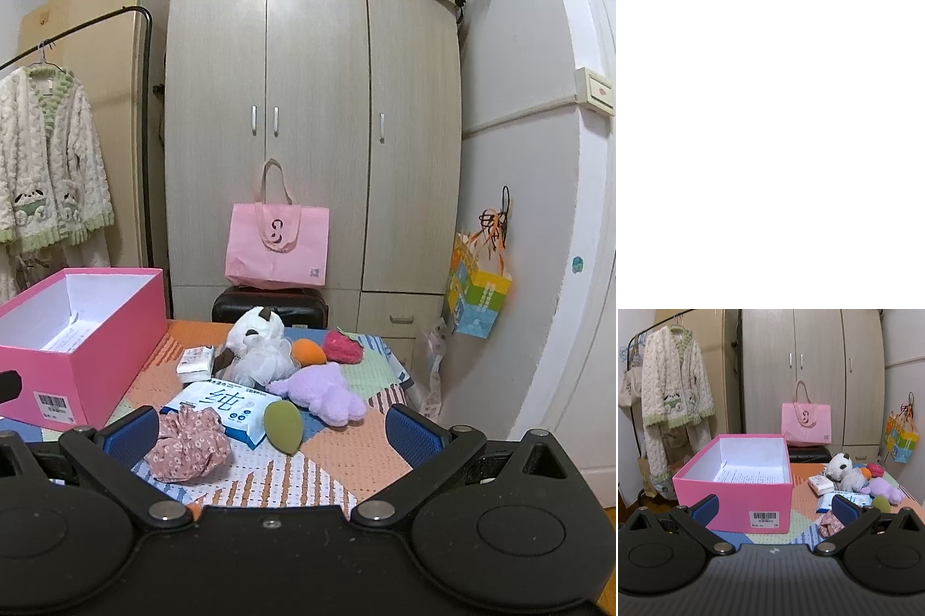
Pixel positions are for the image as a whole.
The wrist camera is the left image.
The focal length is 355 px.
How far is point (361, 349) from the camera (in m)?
0.498
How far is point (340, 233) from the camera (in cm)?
116.1
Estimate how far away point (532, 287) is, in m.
0.660
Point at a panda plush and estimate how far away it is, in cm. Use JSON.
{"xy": [255, 333], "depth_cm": 46.9}
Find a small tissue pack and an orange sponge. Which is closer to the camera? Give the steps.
Small tissue pack: at (196, 363), depth ≈ 43.2 cm
Orange sponge: at (307, 351), depth ≈ 47.7 cm
Depths: 43.2 < 47.7
Answer: small tissue pack
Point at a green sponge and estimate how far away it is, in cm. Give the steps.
Location: (283, 426)
Edges: (275, 401), (294, 454)
Size in pixels = √((294 − 275)² + (454 − 401)²) = 56 px
Real size ≈ 5.7 cm
Depth = focal length × real size / size in pixels = 355 × 5.7 / 56 = 36.1 cm
